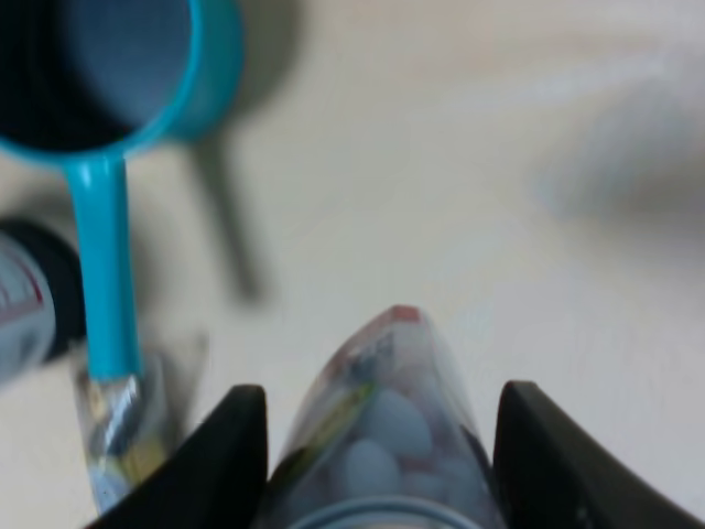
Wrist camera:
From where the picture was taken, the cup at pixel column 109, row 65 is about 11.7 inches away.
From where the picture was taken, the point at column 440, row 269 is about 11.5 inches away.
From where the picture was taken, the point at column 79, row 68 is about 11.7 inches away.
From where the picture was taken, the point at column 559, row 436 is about 3.9 inches away.
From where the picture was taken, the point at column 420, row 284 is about 11.6 inches away.
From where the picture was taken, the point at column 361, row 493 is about 3.2 inches away.
